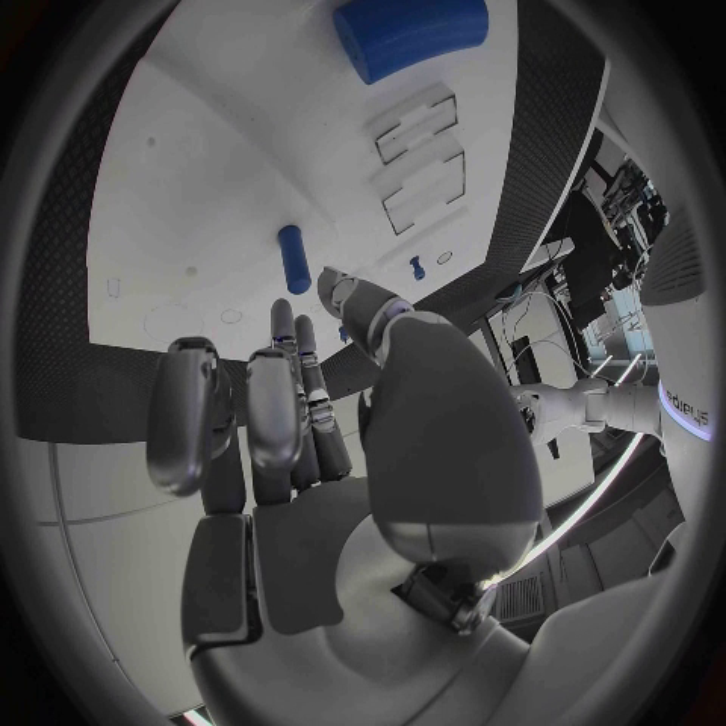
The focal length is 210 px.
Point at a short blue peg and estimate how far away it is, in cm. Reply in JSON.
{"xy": [294, 257], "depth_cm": 12.2}
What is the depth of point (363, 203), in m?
0.139
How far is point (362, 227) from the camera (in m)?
0.160
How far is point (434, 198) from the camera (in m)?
0.135
